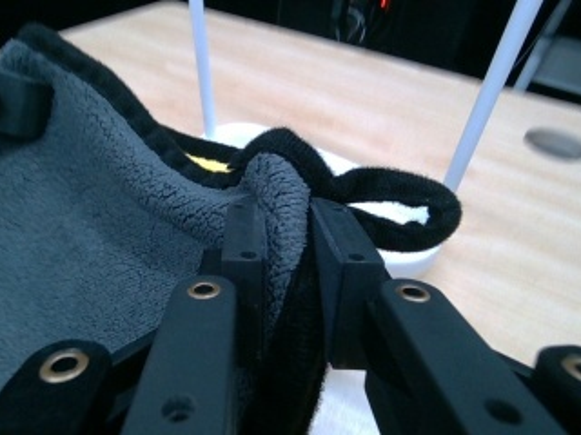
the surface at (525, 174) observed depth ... 31.4cm
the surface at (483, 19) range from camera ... 172.2cm
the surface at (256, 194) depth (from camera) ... 10.4cm
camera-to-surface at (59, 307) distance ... 11.7cm
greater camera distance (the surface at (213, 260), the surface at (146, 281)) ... the surface at (146, 281)
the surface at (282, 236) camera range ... 9.3cm
